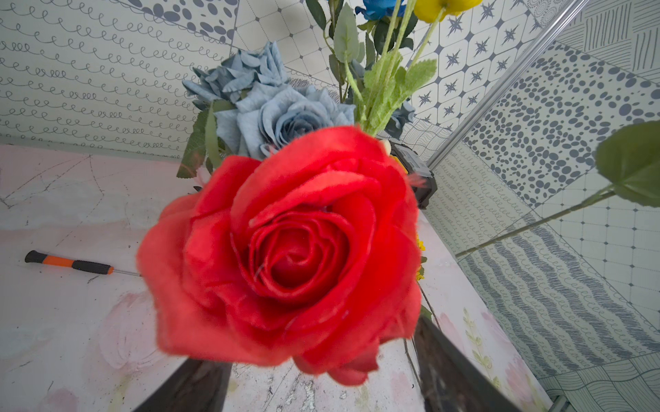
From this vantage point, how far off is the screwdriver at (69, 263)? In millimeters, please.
About 329 mm from the camera.
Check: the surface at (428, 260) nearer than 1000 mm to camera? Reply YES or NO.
YES
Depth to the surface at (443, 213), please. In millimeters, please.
Maybe 929 mm.
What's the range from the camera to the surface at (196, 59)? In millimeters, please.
Depth: 439 mm.
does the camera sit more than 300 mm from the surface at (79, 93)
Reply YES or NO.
YES
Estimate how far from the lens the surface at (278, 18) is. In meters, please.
Close to 0.437 m.
